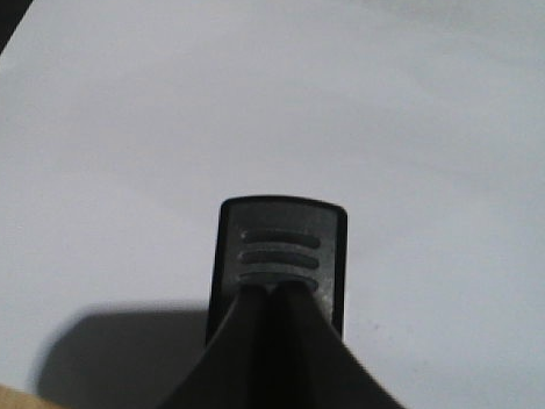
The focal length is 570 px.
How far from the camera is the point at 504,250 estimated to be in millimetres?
194

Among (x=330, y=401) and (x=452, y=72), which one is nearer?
(x=330, y=401)

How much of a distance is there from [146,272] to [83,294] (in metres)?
0.023

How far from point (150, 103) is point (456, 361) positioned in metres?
0.142

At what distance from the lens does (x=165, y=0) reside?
0.236 m

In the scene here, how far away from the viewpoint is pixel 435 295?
19.1cm

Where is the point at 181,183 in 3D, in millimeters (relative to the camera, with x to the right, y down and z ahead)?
(-33, -8, 210)

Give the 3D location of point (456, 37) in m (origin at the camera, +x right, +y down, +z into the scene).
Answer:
(0.071, -0.064, 0.220)

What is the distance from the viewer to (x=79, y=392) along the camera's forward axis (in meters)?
0.191

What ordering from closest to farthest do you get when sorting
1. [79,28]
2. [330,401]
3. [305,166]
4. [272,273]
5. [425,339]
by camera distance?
[330,401], [272,273], [425,339], [305,166], [79,28]

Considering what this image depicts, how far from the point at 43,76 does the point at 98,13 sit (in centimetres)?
3.5

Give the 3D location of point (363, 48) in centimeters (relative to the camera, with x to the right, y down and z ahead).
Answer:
(3.5, -6.1, 22.2)

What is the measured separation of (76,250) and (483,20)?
0.577 feet

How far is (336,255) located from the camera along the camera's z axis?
0.141 meters

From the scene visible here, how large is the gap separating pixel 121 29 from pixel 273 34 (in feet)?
0.205

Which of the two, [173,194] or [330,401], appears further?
[173,194]

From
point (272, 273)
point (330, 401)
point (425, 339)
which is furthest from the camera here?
point (425, 339)

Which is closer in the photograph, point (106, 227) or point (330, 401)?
point (330, 401)

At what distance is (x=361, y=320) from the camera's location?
0.191 m

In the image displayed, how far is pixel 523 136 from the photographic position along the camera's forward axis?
0.675 ft

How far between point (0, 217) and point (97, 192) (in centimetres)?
3.6

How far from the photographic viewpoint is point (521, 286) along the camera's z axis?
0.190 metres

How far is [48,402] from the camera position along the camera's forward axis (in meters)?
0.191
